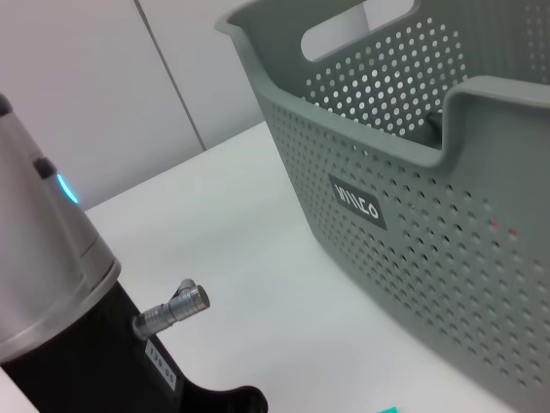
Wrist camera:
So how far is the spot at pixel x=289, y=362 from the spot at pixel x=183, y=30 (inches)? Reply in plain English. In the real scene, the spot at pixel x=289, y=362 and the spot at pixel x=183, y=30 are separated by 19.1 in, point to point.
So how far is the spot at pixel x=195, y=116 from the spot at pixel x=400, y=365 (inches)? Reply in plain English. In the real scene, the spot at pixel x=195, y=116 and the spot at pixel x=400, y=365 are separated by 20.0 in, point to point.
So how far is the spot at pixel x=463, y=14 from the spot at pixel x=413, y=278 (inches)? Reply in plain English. In the real scene, the spot at pixel x=463, y=14 and the spot at pixel x=413, y=278 are separated by 11.2 in, point to point.
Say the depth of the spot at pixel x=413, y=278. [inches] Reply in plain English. The camera is separated from the spot at pixel x=413, y=278 by 12.2 in.
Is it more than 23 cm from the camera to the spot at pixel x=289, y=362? Yes.
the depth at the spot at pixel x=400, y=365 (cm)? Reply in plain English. The distance between the lens and the spot at pixel x=400, y=365 is 35.1 cm.
